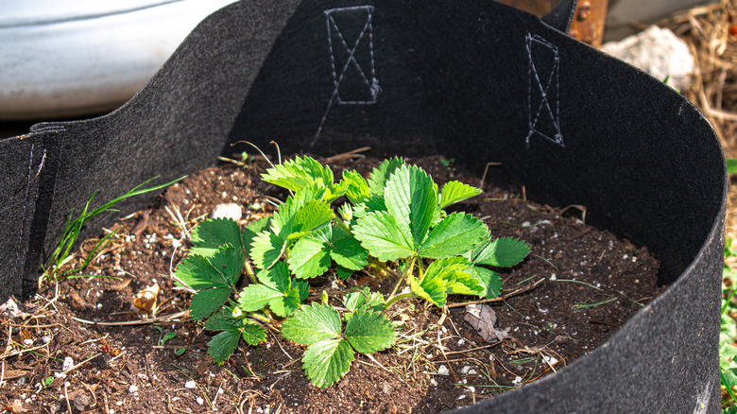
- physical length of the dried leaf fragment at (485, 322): 1.5 in.
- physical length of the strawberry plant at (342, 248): 9.2 in.
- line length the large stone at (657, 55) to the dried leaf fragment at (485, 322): 21.1 in.
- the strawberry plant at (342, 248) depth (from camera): 26.1 in.
